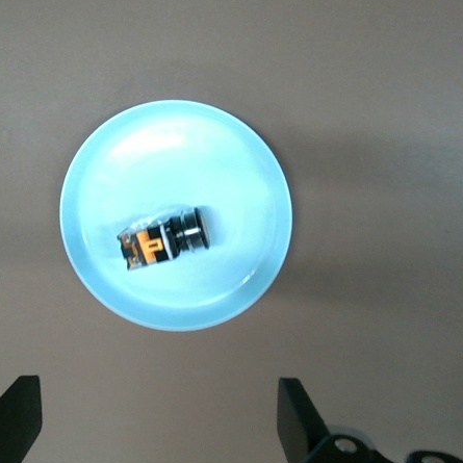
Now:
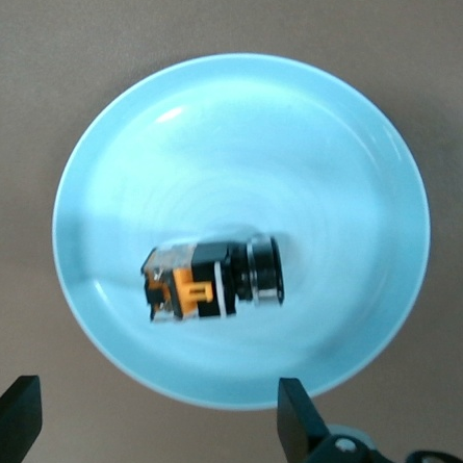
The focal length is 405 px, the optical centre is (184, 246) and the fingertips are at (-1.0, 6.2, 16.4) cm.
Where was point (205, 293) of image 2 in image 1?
[157, 245]
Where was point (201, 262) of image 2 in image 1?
[153, 227]
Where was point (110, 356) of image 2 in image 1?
[105, 302]
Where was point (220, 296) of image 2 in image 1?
[166, 246]
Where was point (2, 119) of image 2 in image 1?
[21, 158]
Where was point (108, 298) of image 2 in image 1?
[101, 266]
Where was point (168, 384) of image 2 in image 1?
[146, 317]
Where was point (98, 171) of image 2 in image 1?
[84, 182]
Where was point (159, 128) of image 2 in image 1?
[120, 150]
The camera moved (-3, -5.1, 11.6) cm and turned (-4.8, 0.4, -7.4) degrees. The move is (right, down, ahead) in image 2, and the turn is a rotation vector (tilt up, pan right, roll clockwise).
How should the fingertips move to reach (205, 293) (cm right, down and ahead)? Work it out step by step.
Same point in image 1: (157, 245)
Lens distortion: small
With the camera's turn undone = (157, 245) rotated by (4.8, -0.4, 7.4) degrees = (157, 207)
Parallax in y = 207 - 293 = -86 px
Pixels from centre = 207 - 246 = -39 px
Depth = (focal length * move down - pixels from centre * move ahead) / parallax = (405 * (-5.1) - (-39) * 11.6) / (-86) = (-2065.5 - (-452.4)) / (-86) = -1613.1 / (-86) = 18.8 cm
Right of the camera = (x - centre x) * depth / focal length = (205 - 184) * 18.8 / 405 = 1.0 cm
Down from the camera = (y - centre y) * depth / focal length = (293 - 246) * 18.8 / 405 = 2.2 cm
Offset = (right, down, depth) - fingertips = (1.0, 2.2, 18.8) - (-1.0, 6.2, 16.4) = (2.0, -4.0, 2.4) cm
Between the fingers? no
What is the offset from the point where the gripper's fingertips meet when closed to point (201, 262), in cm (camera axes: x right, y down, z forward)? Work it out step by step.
Same point in image 1: (153, 227)
Lens distortion: small
With the camera's turn undone = (153, 227) rotated by (4.8, -0.4, 7.4) degrees = (155, 189)
Parallax in y = 189 - 262 = -73 px
Pixels from centre = 189 - 246 = -57 px
Depth = (focal length * move down - pixels from centre * move ahead) / parallax = (405 * (-5.1) - (-57) * 11.6) / (-73) = (-2065.5 - (-661.2)) / (-73) = -1404.3 / (-73) = 19.2 cm
Right of the camera = (x - centre x) * depth / focal length = (201 - 184) * 19.2 / 405 = 0.8 cm
Down from the camera = (y - centre y) * depth / focal length = (262 - 246) * 19.2 / 405 = 0.8 cm
Offset = (right, down, depth) - fingertips = (0.8, 0.8, 19.2) - (-1.0, 6.2, 16.4) = (1.8, -5.4, 2.8) cm
Between the fingers? no
